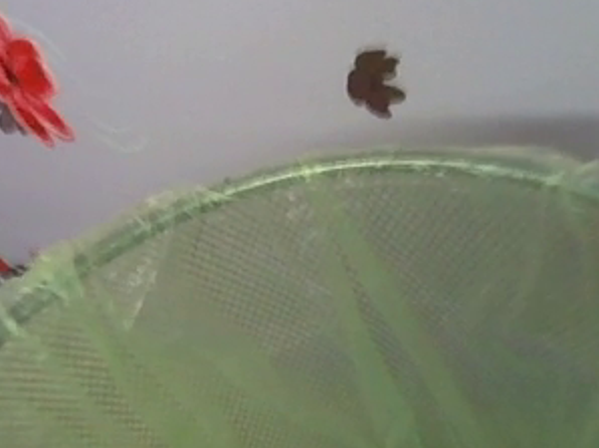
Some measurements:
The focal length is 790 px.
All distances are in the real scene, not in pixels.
- How far does pixel x=47, y=340 sit from pixel x=55, y=424?
- about 0.033 m
- Please tell me the depth of pixel x=214, y=205 as seen from the camera.
- about 0.279 m
- Q: distance between pixel x=415, y=27 and pixel x=242, y=139?
- about 0.143 m
- Could you figure out which of pixel x=242, y=139 and pixel x=415, y=27 is farther away?
- pixel x=242, y=139
- please estimate depth for pixel x=149, y=324
- about 0.288 m
- For this image, is pixel x=185, y=310 less than 0.6 m away from the camera? Write 1 for yes and 0 for no.
- 1
- Please determine how far apart pixel x=185, y=310 and pixel x=214, y=205 are.
- about 0.043 m
